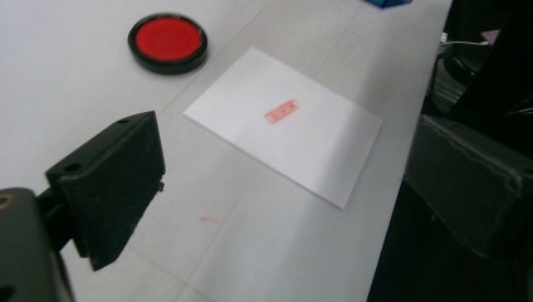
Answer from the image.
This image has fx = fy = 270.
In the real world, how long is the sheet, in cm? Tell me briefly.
Roughly 15 cm.
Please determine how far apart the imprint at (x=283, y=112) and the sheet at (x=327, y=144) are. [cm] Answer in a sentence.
They're about 5 cm apart.
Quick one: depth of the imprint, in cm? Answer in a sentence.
The depth is 24 cm.
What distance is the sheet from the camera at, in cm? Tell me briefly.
23 cm, roughly.
